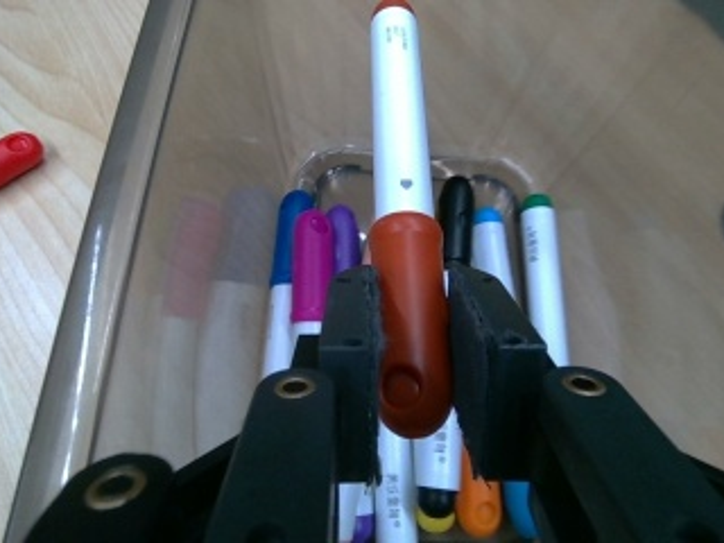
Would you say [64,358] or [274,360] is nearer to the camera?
[64,358]

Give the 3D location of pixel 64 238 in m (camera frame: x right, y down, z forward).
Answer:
(-0.137, -0.015, 0.227)

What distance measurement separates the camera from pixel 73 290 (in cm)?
8.7

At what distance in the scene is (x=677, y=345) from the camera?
0.227 m

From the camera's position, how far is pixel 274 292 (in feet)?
0.676

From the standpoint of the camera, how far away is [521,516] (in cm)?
17.8

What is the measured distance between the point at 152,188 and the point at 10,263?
0.170m

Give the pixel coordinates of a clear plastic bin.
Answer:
[105,261]

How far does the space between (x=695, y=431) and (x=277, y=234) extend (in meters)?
0.204

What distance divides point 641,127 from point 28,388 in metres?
0.266

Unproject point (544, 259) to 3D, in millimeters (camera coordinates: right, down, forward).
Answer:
(82, -6, 219)

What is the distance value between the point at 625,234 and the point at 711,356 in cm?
6.9

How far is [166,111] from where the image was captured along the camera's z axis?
10.3 centimetres

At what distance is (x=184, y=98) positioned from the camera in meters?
0.110

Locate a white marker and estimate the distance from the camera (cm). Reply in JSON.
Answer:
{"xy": [401, 136], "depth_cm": 11.9}

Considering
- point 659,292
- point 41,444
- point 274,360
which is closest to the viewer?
point 41,444

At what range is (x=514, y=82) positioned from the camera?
0.218m

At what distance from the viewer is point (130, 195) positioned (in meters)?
0.094

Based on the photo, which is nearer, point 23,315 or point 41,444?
point 41,444
